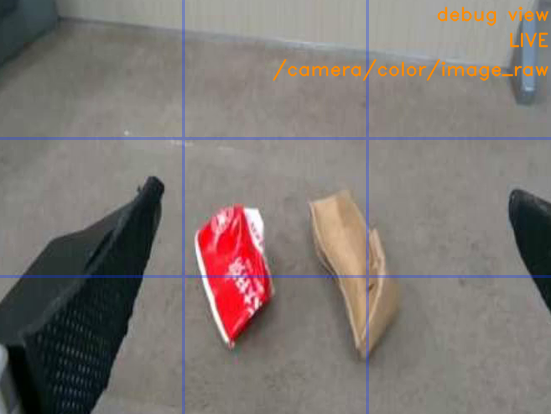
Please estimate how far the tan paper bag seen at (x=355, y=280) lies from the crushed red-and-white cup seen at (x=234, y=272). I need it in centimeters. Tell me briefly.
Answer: 15.5 cm or so.
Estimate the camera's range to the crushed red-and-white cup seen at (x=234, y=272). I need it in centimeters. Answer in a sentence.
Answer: Its depth is about 53.5 cm.
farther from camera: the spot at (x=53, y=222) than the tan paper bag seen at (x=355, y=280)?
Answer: Yes
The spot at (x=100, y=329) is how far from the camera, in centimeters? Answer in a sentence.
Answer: It's roughly 9.1 cm from the lens.
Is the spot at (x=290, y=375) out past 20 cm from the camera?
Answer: Yes
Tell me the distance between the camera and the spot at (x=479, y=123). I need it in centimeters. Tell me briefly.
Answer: 84.6 cm from the camera.
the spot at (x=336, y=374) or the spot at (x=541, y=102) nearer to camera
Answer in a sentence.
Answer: The spot at (x=336, y=374) is closer.
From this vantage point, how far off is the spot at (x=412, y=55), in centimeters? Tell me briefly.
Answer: 104.1 cm from the camera.
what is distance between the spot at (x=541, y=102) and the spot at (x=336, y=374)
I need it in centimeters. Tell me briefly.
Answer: Approximately 75.9 cm.
